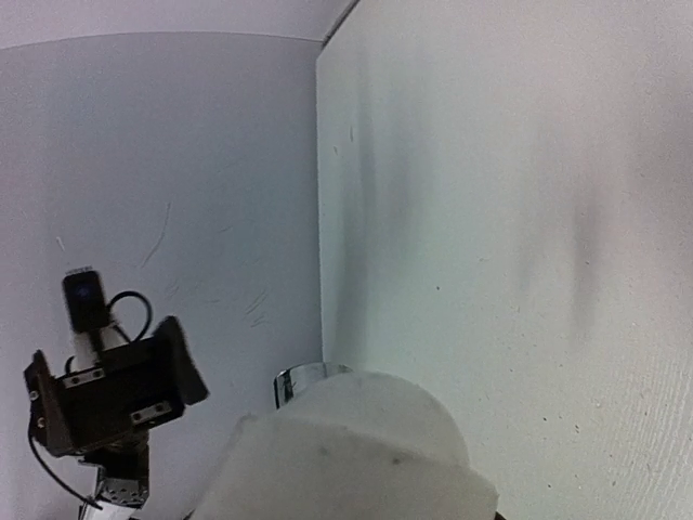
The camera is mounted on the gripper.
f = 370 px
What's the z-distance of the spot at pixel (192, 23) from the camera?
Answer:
~53.8cm
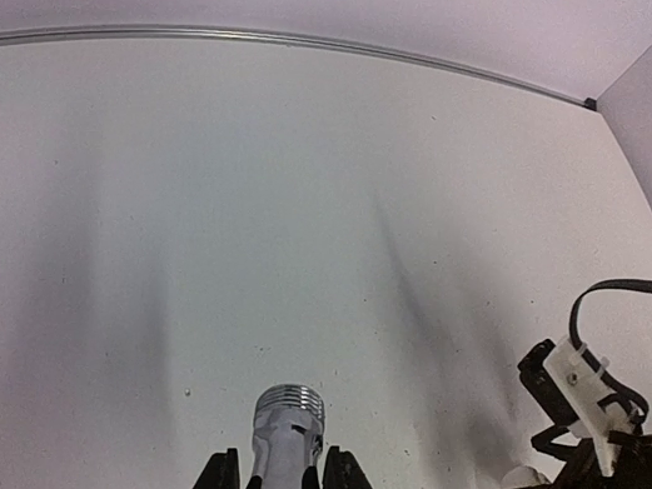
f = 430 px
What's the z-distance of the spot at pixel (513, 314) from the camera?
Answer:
~39.2cm
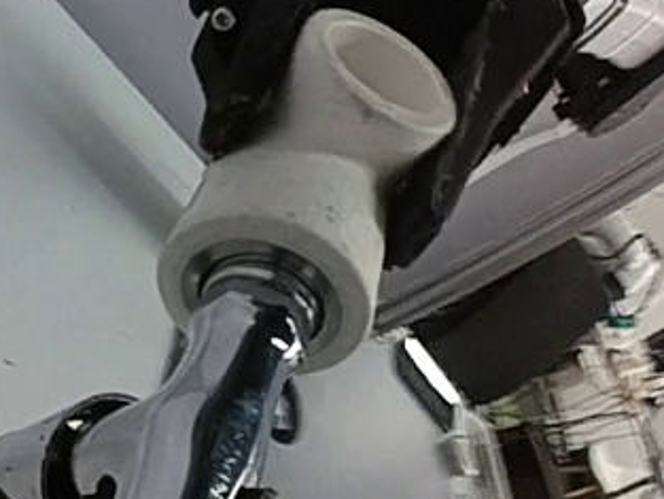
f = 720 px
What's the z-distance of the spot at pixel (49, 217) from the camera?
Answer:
~51.0cm
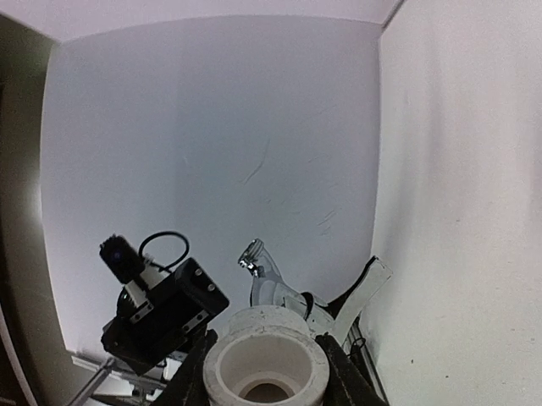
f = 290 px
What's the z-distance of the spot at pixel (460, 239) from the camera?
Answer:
~28.0cm
